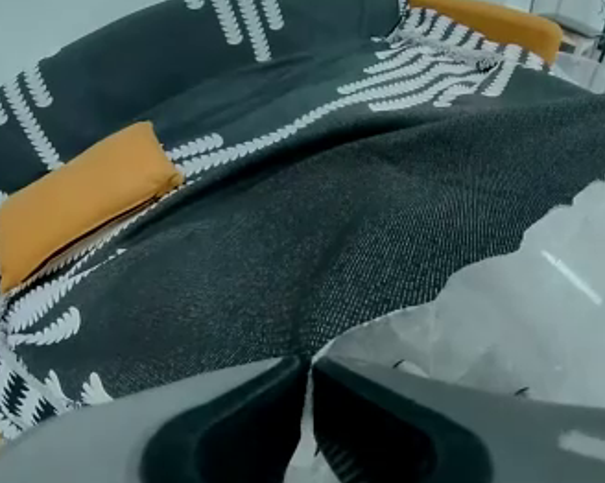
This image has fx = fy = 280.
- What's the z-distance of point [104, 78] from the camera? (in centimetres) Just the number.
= 54.2
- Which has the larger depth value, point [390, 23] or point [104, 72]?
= point [390, 23]
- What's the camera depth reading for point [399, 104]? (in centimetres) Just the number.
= 52.5
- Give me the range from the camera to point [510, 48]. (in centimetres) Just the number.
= 57.2
